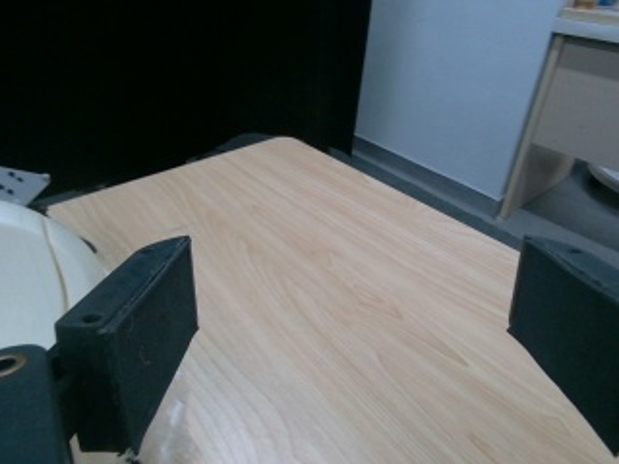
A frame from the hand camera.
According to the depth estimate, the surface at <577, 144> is 1275 mm from the camera.
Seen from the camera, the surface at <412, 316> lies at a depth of 398 mm.
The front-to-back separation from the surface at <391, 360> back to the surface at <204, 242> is 131 mm.
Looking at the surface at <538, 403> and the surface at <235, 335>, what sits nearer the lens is the surface at <538, 403>.
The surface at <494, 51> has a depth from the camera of 1343 mm.
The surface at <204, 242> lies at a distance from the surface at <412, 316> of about 247 mm.
